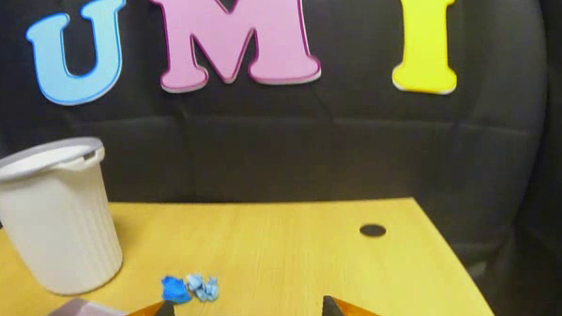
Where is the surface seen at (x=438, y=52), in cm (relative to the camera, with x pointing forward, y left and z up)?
(51.5, -32.5, 24.5)

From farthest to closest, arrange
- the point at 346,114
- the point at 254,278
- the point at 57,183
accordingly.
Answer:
1. the point at 346,114
2. the point at 254,278
3. the point at 57,183

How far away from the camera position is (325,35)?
20.36 inches

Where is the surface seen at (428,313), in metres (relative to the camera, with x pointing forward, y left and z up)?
(0.307, -0.202, -0.222)

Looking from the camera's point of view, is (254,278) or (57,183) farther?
(254,278)

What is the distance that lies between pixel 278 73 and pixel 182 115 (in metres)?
0.216

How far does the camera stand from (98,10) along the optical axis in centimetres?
50.4

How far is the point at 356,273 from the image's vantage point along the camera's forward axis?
1.368 feet

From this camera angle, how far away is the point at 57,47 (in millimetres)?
526

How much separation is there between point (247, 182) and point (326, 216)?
186mm

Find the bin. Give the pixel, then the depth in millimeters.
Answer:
(53,214), 283 millimeters

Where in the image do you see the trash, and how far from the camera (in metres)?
(192,285), 0.365 metres

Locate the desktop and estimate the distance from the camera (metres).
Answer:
[279, 248], 0.492 metres

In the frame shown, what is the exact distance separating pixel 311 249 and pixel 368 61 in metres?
0.405

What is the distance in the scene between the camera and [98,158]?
33.9 cm

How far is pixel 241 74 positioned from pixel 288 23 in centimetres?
14.4

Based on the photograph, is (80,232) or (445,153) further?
(445,153)

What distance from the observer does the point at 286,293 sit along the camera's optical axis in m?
0.383

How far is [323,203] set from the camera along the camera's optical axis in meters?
0.640

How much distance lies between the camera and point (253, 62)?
539 mm
